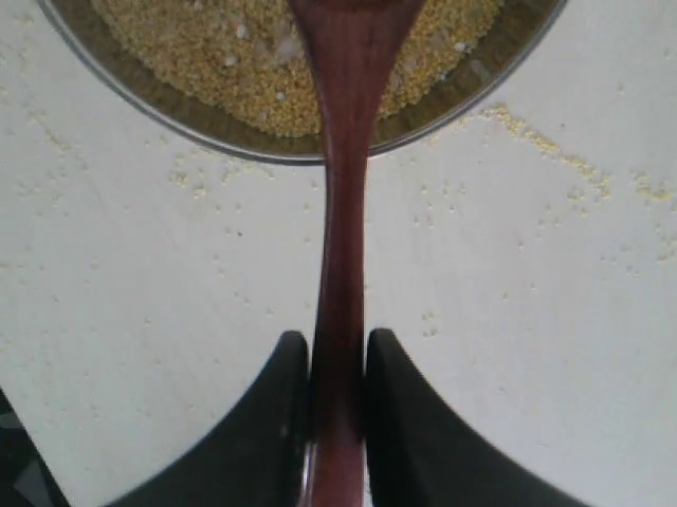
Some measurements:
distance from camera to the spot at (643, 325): 238 millimetres
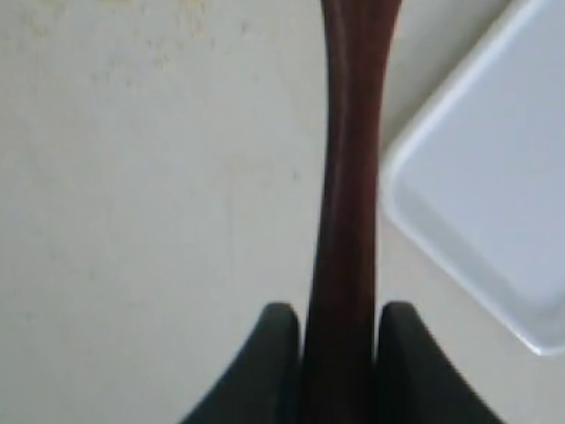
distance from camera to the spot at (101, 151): 292 millimetres
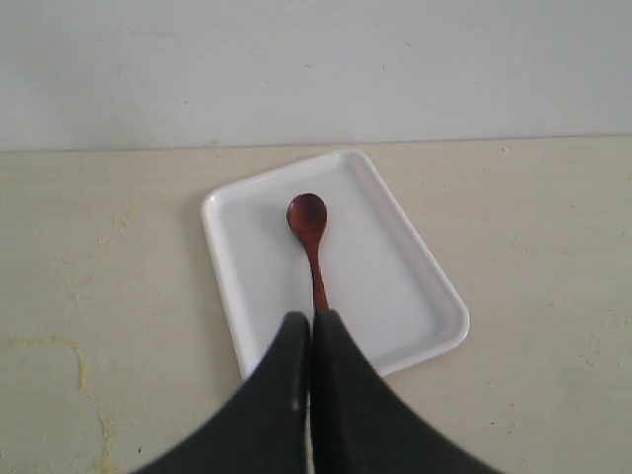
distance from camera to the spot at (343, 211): 532 millimetres
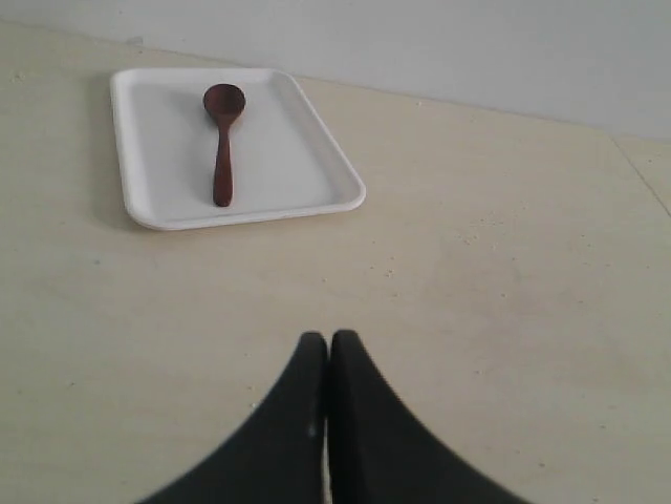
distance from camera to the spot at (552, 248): 457 millimetres
